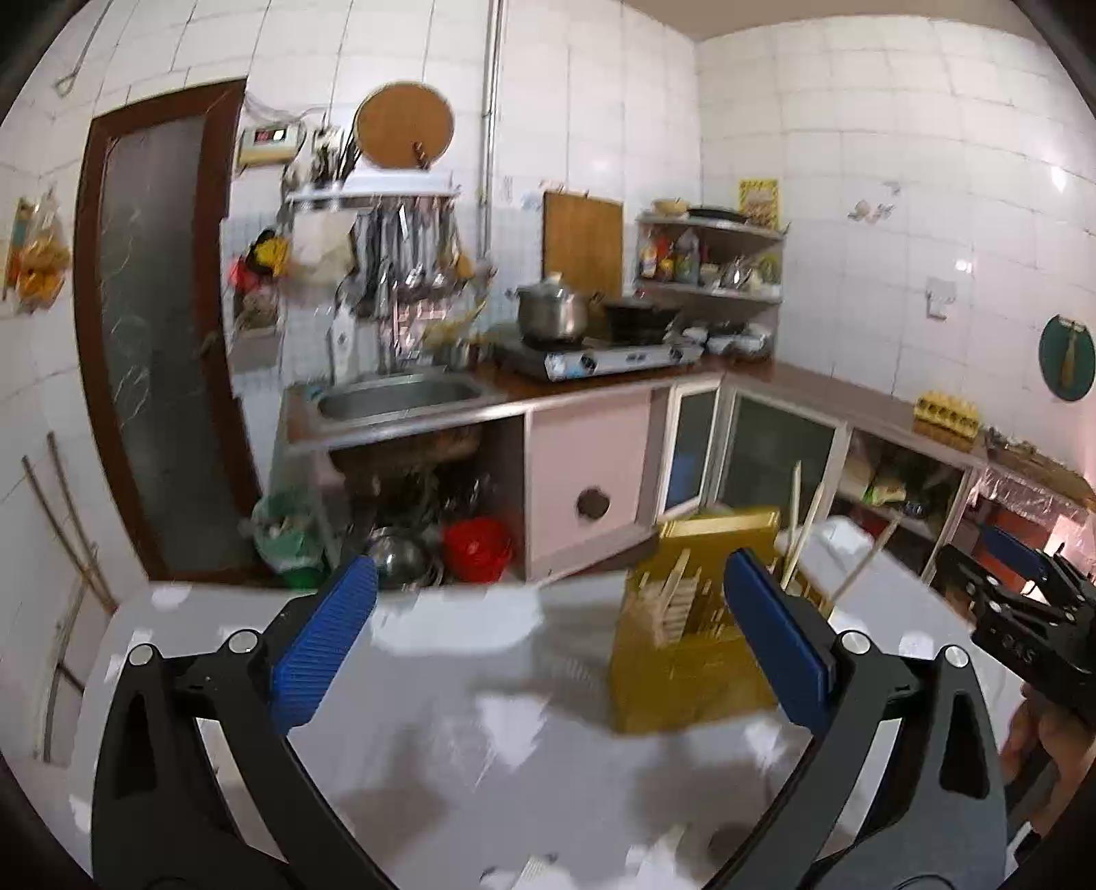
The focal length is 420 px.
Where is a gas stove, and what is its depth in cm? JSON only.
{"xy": [549, 363], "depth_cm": 119.8}
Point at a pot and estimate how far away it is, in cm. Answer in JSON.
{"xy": [549, 310], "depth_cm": 128.5}
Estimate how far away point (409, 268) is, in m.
1.25
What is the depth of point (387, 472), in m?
1.04
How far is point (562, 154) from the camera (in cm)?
150.3
